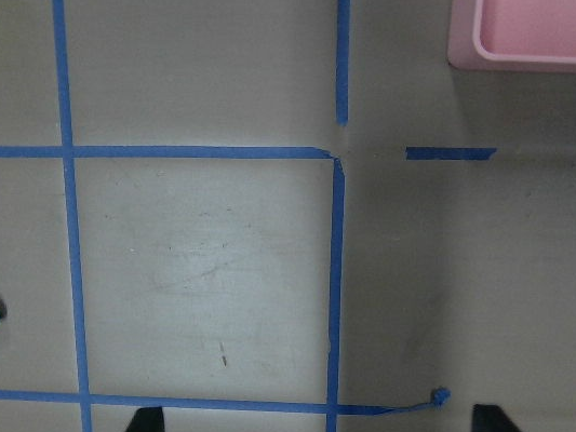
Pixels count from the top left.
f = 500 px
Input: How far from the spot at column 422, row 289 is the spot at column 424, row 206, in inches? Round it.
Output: 3 in.
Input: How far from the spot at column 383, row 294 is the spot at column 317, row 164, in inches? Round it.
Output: 5 in.
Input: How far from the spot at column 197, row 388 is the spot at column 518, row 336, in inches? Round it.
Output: 12 in.
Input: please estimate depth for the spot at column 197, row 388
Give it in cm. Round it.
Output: 47 cm.
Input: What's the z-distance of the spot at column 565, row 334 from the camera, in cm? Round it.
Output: 44 cm.
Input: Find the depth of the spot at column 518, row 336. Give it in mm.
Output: 447 mm.
